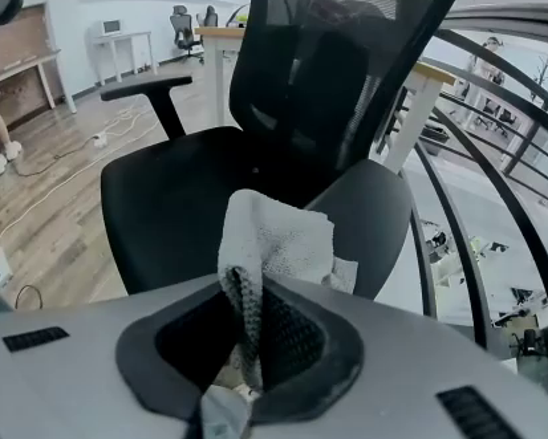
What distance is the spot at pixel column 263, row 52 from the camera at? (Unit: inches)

15.5 in

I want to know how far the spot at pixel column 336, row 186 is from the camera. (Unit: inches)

7.8 in

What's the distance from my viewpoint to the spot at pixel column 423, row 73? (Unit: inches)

14.8 in

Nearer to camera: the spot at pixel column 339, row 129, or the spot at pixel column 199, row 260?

The spot at pixel column 199, row 260

